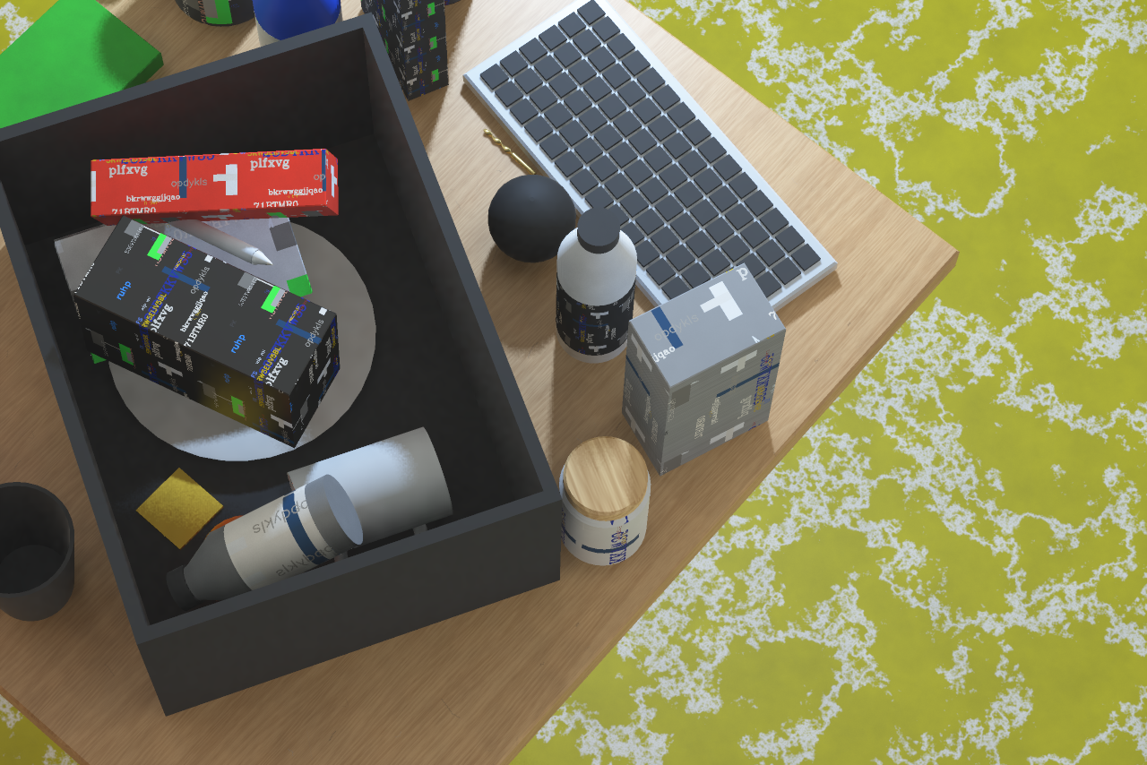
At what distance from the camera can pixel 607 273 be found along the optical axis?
211.1 centimetres

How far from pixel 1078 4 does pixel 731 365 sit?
134.7 centimetres

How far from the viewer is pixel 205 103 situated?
2.169 m

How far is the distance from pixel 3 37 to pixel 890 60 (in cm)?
96.6

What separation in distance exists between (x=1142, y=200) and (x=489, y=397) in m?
1.259

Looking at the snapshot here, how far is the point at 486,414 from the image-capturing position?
7.194 ft

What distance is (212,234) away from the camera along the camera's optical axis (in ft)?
6.947

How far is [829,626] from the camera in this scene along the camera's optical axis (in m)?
2.996

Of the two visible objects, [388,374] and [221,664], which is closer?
[221,664]

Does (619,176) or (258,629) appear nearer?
(258,629)

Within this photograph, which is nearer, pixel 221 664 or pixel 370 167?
pixel 221 664

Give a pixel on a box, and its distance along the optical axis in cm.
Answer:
[208,330], 203.9 cm

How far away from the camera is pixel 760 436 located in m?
2.217

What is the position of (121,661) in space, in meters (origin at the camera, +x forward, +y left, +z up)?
(2.144, 0.325, -0.201)

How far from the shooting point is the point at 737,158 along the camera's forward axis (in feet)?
7.514

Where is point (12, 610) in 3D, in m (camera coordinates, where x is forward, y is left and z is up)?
(2.114, 0.398, -0.162)

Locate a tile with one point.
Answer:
(179, 509)

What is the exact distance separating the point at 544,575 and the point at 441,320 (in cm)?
22.4

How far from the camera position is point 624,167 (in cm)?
228.6
